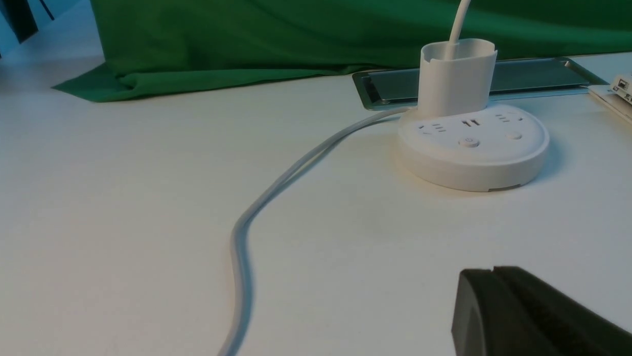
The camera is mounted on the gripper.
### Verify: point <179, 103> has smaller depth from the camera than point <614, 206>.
no

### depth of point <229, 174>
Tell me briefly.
Roughly 43.5 cm from the viewpoint.

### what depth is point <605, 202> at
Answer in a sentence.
That's 36.9 cm.

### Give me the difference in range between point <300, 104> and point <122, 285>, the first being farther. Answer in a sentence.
It's 23.2 cm farther away.

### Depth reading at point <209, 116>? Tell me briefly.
Around 54.2 cm.

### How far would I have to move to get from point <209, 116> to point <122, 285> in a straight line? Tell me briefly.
Somewhere around 26.4 cm.

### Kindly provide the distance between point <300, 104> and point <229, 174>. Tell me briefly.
Estimated: 16.1 cm.

